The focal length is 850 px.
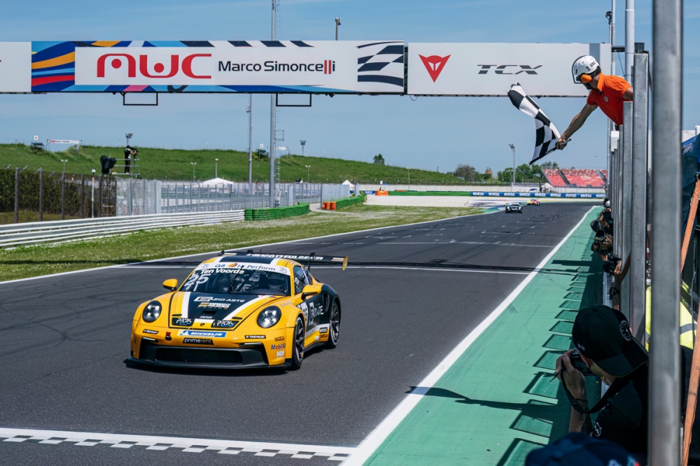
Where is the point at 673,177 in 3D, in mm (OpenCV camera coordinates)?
(1079, -186, 2836)

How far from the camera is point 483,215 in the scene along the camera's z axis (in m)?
71.7

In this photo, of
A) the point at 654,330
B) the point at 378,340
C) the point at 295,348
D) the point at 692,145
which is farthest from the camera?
the point at 378,340

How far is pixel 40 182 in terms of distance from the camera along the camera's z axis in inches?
1233

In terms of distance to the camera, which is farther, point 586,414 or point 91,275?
point 91,275

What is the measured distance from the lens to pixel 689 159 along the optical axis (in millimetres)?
6938

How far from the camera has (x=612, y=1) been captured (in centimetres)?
3559

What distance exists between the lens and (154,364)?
9336mm

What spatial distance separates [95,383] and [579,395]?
5.85m

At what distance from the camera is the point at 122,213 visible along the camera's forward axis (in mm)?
40344

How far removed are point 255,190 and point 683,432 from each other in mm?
59317

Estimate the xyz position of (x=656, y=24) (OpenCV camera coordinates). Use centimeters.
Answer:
(103, -70, 286)

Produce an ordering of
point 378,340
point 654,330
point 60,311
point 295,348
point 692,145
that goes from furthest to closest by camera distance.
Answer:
1. point 60,311
2. point 378,340
3. point 295,348
4. point 692,145
5. point 654,330

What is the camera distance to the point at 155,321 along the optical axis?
952 cm

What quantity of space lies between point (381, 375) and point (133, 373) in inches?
107

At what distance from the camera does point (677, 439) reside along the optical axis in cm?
291

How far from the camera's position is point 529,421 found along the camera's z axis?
7.43m

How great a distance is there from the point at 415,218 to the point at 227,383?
56.0 metres

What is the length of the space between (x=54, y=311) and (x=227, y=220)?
120 feet

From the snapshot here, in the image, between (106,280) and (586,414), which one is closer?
(586,414)

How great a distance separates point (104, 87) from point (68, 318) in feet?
37.1

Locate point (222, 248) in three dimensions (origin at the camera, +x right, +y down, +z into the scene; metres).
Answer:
(-4.61, 0.54, 30.64)

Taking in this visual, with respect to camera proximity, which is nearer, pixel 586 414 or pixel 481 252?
pixel 586 414
